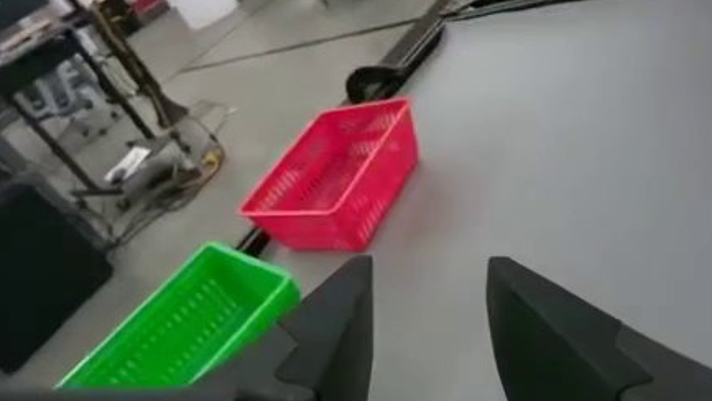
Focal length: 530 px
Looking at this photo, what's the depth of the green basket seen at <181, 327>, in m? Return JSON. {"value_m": 0.41}
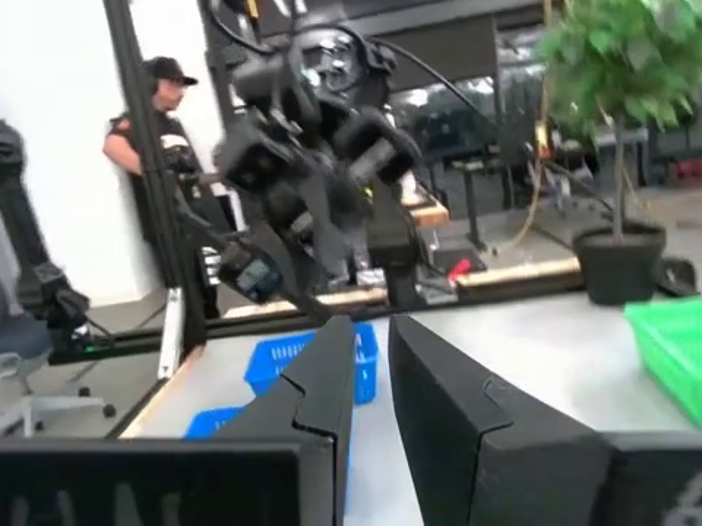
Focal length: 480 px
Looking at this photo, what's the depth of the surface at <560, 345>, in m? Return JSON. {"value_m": 0.59}
